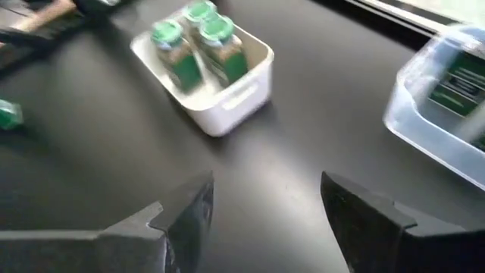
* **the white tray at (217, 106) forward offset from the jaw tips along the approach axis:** 20 centimeters
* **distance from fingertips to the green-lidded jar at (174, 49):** 29 centimeters
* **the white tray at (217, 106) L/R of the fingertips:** left
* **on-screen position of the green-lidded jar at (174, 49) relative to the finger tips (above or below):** above
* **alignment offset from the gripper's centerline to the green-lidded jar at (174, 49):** 11 centimeters left, then 5 centimeters up
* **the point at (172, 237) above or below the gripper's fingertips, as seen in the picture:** below
